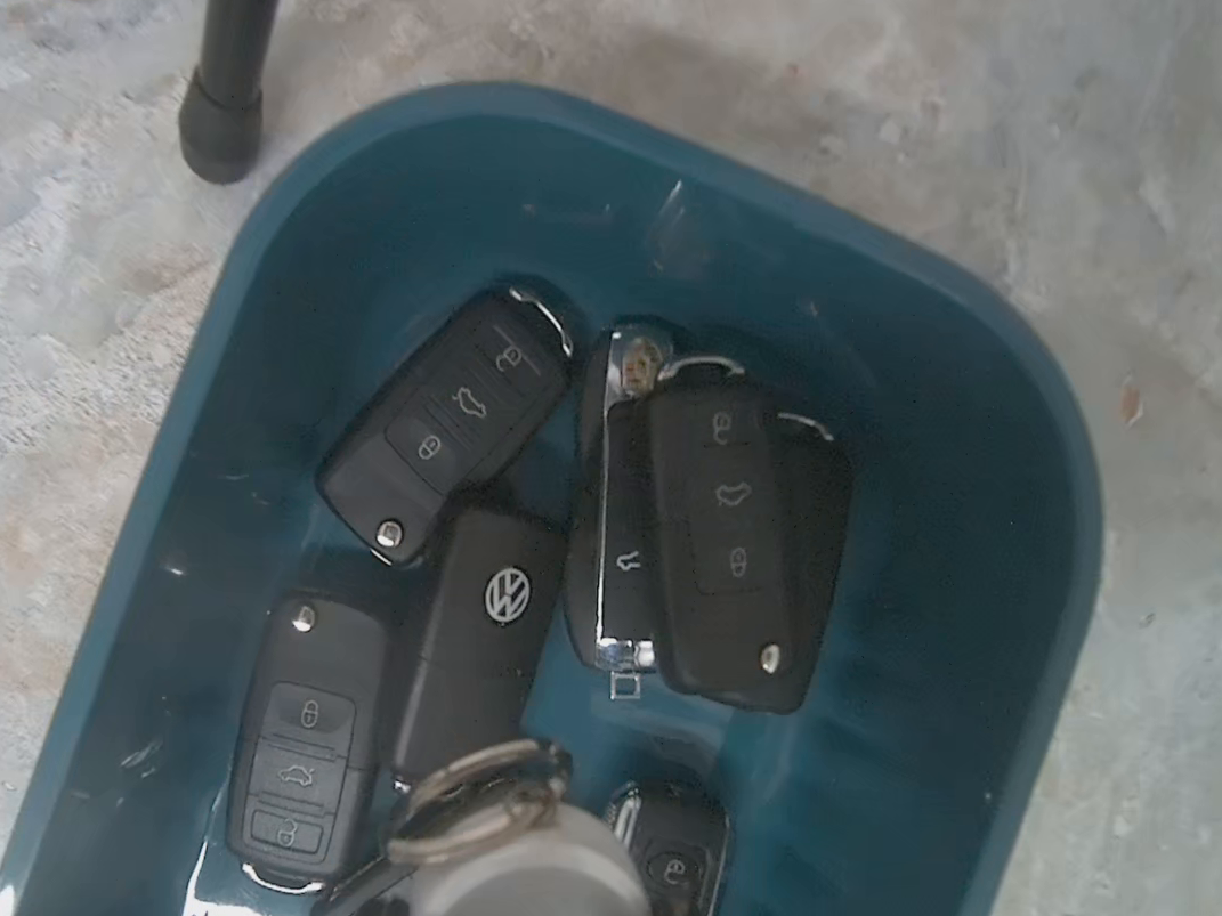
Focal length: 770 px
Q: In the image, does the car key at (475, 390) appear up or down from the black VW key at (498, 581)?
A: up
Q: Considering only width, is the car key at (475, 390) narrow enough to pass between fingers opened to 20 millimetres? (Y/N)
A: N.
